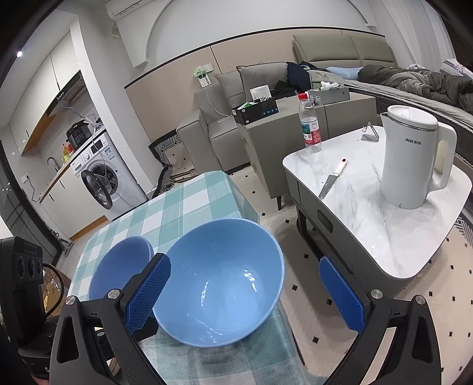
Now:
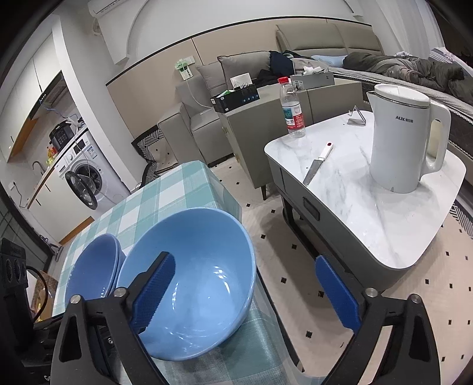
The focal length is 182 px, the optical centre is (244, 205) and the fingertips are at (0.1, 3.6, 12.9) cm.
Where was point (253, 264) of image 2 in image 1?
[282, 269]
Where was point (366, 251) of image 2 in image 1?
[373, 262]
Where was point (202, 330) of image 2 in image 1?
[229, 325]
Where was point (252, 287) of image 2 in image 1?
[280, 288]
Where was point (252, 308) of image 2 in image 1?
[273, 307]
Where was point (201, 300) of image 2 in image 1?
[228, 299]
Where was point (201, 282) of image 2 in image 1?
[228, 284]
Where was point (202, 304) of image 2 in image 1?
[229, 302]
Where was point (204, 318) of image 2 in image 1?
[230, 314]
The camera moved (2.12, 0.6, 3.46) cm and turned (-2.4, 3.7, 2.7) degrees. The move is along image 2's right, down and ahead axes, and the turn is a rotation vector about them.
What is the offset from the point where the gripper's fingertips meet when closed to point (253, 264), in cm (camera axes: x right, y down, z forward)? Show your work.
In image 1: (282, 269)
Lens distortion: too large to triangulate
Depth ≈ 13.1 cm
Right of the camera ≈ 0.6 cm
Down from the camera ≈ 4.5 cm
From the fingertips = (right, down, depth) - fingertips = (0.6, 4.5, 13.1) - (0.1, 3.6, 12.9) = (0.5, 0.9, 0.2) cm
Between the fingers? yes
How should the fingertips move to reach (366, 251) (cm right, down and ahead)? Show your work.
In image 1: (373, 262)
Lens distortion: too large to triangulate
Depth ≈ 26.4 cm
Right of the camera ≈ 21.8 cm
Down from the camera ≈ 8.4 cm
From the fingertips = (right, down, depth) - fingertips = (21.8, 8.4, 26.4) - (0.1, 3.6, 12.9) = (21.7, 4.8, 13.5) cm
Between the fingers? no
